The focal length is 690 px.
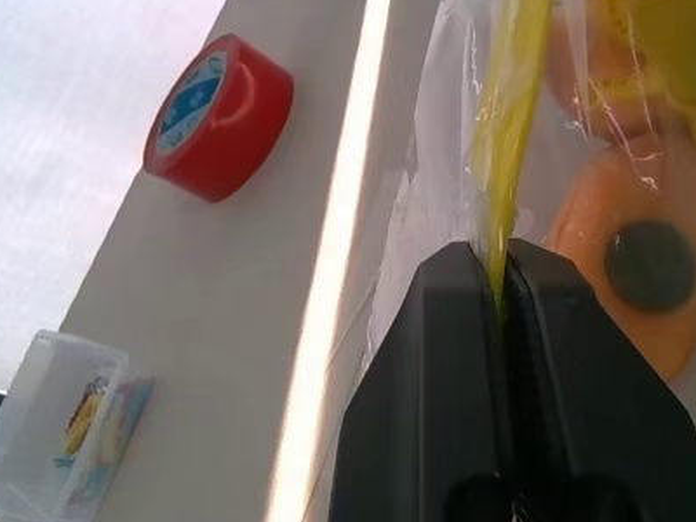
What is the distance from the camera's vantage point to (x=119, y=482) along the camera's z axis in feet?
1.396

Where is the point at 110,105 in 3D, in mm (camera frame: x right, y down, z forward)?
(-286, -189, 857)

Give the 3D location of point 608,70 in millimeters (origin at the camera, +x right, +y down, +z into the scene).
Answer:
(66, -49, 169)

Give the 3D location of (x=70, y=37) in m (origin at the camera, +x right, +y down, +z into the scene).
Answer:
(-0.322, -0.262, 0.823)

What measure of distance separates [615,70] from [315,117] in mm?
291

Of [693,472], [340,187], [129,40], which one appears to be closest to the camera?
[693,472]

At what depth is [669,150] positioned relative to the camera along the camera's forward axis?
170 millimetres

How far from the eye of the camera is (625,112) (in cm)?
17.0

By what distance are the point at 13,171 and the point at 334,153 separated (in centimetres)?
54.6

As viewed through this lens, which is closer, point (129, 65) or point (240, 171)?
point (240, 171)

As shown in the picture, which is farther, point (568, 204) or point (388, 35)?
point (388, 35)

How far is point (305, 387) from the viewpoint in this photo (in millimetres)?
327

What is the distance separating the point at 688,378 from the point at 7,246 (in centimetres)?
79.3

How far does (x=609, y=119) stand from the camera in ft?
0.560

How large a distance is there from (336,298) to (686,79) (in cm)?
20.4

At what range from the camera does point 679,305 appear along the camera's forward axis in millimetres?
170

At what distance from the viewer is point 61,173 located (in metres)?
0.835

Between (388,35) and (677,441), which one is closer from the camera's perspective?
(677,441)

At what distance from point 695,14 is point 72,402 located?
44.7 cm

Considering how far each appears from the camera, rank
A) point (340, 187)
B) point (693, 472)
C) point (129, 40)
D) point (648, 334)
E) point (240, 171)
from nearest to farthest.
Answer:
1. point (693, 472)
2. point (648, 334)
3. point (340, 187)
4. point (240, 171)
5. point (129, 40)

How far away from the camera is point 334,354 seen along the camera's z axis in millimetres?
320

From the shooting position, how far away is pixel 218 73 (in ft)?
1.540

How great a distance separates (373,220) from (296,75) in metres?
0.196
